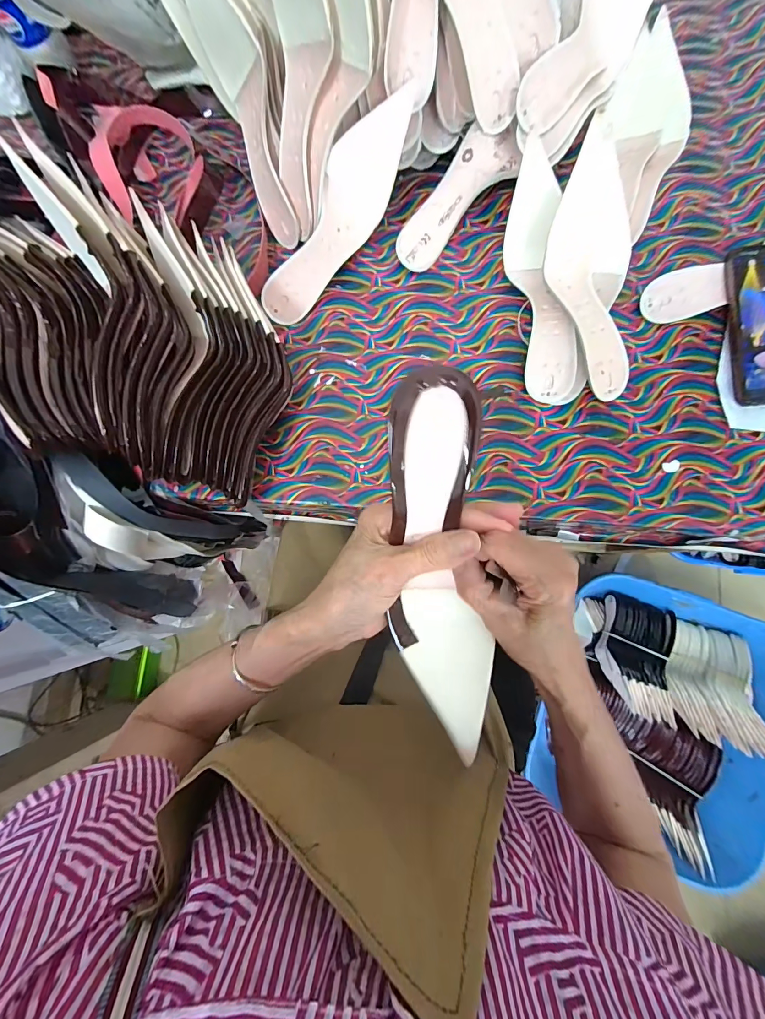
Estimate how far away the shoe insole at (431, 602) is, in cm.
23.6
